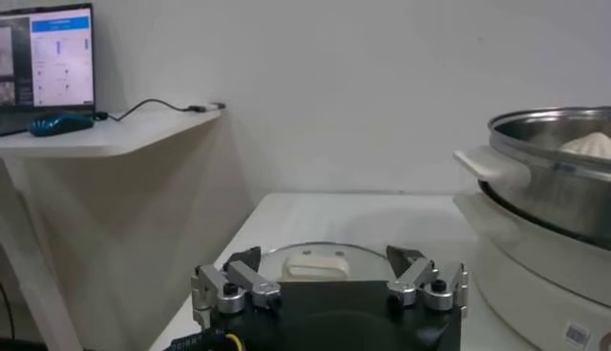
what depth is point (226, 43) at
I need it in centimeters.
It's 70.3 cm away.
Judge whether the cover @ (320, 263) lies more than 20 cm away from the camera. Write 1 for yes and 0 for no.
1
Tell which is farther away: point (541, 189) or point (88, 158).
Point (88, 158) lies farther out.
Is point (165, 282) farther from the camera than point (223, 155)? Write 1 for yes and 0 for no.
1
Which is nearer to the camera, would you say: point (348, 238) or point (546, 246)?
I'd say point (546, 246).
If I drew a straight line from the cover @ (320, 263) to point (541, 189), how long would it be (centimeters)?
They're about 24.3 cm apart.
